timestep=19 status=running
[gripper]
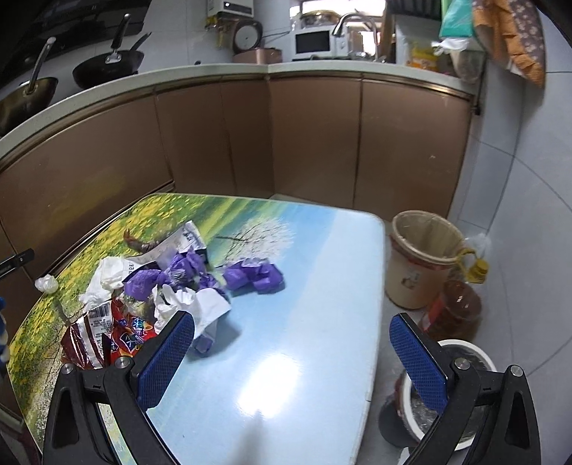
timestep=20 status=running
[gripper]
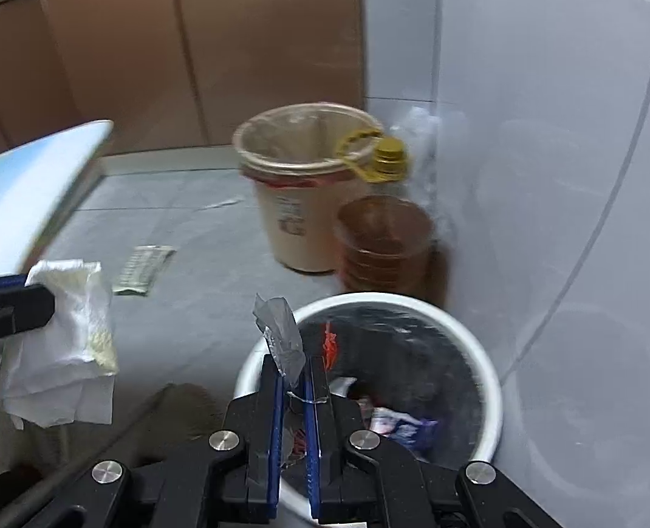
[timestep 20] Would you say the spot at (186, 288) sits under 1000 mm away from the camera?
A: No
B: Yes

B

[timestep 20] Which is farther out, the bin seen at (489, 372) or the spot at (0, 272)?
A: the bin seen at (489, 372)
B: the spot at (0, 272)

A

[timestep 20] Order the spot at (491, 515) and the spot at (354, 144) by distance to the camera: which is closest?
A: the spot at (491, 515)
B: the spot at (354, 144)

A

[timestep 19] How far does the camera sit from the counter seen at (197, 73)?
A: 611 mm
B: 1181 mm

A

